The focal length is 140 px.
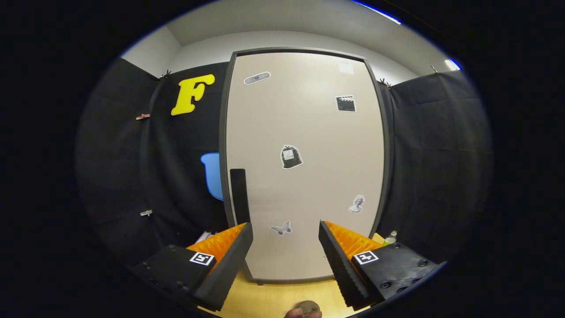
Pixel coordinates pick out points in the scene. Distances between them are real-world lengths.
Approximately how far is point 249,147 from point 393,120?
43.05 inches

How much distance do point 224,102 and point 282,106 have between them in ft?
0.441

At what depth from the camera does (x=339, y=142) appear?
0.978 ft

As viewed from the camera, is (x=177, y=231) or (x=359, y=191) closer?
(x=359, y=191)

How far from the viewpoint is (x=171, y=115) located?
24.53 inches

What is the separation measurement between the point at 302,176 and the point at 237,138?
0.540 ft

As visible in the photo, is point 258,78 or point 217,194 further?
point 217,194

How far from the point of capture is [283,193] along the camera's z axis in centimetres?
30.4

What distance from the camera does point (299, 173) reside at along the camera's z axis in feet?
0.988

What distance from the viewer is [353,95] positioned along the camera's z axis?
288 millimetres

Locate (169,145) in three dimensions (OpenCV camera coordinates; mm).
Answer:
(-680, -126, 637)

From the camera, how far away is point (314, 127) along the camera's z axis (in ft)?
0.963

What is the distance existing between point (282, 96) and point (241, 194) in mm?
261

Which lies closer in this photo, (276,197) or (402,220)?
(276,197)

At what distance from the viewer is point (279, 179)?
301mm

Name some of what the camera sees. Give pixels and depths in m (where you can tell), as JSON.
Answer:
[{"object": "wooden counter", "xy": [282, 296]}, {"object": "dark vertical bar", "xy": [239, 196], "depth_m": 0.300}]

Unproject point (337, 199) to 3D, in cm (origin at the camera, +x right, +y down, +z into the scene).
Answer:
(11.8, 9.3, 31.1)

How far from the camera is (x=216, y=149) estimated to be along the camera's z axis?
701 millimetres
